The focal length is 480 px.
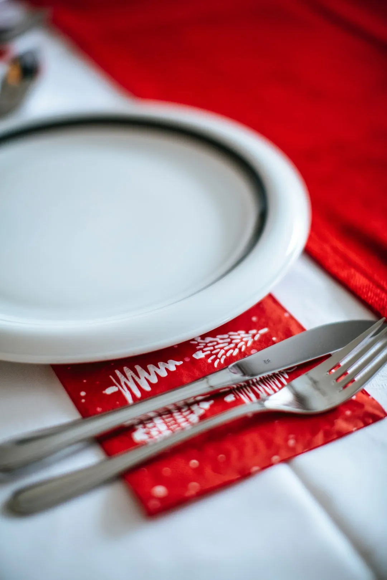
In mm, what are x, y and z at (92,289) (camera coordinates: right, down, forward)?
(-83, 0, 394)

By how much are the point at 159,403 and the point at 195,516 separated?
72 mm

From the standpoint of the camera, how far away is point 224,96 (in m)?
0.73

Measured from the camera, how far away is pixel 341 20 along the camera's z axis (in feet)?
2.85

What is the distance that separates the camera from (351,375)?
336 mm

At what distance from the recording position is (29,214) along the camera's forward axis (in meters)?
0.47

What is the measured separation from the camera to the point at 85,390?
0.36 m

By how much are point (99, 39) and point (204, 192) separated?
53 centimetres

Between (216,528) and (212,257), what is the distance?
0.71 feet

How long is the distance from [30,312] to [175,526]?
190 mm

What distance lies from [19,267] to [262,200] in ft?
0.76

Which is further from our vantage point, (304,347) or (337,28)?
(337,28)

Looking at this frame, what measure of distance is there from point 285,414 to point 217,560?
4.1 inches

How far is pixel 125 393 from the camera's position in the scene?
14.0 inches

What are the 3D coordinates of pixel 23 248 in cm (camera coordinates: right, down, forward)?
(-15, -4, 43)

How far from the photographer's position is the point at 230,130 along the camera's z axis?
0.53 metres

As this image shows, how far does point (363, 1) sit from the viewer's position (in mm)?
892

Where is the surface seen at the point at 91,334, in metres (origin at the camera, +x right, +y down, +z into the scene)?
(-0.07, 0.03, 0.33)

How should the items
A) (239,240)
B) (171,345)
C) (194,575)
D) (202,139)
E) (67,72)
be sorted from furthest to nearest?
(67,72) → (202,139) → (239,240) → (171,345) → (194,575)

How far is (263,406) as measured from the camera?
0.32 m

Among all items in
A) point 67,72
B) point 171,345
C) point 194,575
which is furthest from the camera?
point 67,72

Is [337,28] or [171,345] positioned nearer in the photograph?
[171,345]

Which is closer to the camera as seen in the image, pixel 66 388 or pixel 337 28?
pixel 66 388
